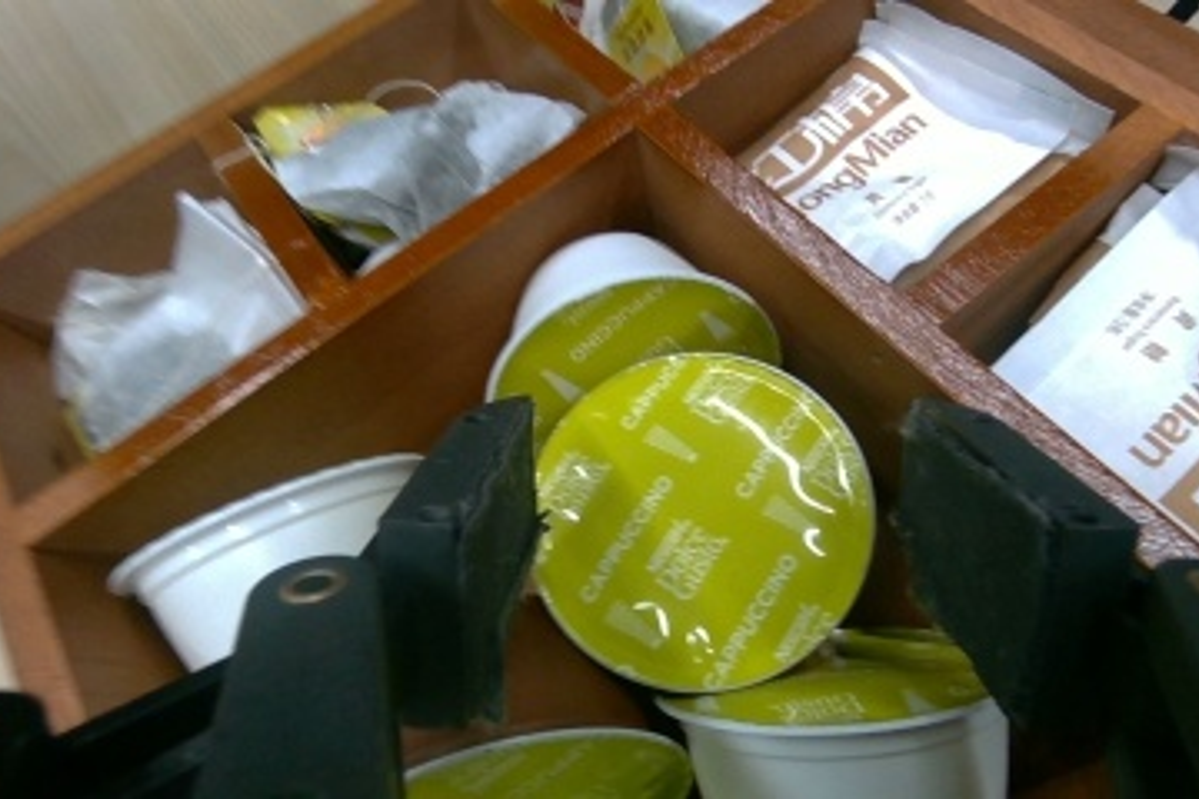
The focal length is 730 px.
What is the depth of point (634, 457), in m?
0.11
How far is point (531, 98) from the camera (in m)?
0.14
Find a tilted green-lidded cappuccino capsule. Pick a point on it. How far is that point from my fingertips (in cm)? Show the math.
Where the fingertips would meet: pixel (712, 441), depth ≈ 11.2 cm
Tilted green-lidded cappuccino capsule: pixel (707, 517), depth ≈ 10.4 cm
Ahead = object depth - fingertip depth = 10.4 - 11.2 = -0.8 cm
Right of the fingertips ≈ -0.1 cm
Down from the fingertips ≈ 1.1 cm
Distance = sqrt(ahead^2 + right^2 + down^2) = sqrt((-0.8)^2 + (-0.1)^2 + 1.1^2) = 1.4 cm
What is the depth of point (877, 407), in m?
0.12
